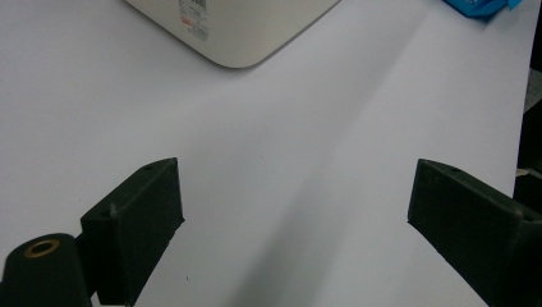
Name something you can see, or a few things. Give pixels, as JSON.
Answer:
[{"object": "blue pack", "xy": [486, 5]}]

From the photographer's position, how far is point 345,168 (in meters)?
0.21

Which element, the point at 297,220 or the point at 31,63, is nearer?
the point at 297,220

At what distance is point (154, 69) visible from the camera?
22.2 centimetres

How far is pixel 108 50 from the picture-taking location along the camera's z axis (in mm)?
224

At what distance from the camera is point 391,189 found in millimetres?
206

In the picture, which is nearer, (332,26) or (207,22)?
(207,22)

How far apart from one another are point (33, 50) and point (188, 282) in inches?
8.29

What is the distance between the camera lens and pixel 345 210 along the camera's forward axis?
0.19 meters

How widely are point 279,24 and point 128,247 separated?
0.623ft

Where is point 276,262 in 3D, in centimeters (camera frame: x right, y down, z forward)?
(0.3, 6.6, 16.7)

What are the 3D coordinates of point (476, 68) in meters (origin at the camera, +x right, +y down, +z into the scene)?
(0.223, -0.093, 0.299)

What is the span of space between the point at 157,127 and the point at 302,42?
160 millimetres

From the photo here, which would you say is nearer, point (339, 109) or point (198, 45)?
point (198, 45)

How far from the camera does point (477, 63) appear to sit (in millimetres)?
304

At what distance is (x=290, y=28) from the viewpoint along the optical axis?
9.23 inches

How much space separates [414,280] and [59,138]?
24.8cm

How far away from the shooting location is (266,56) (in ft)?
0.82
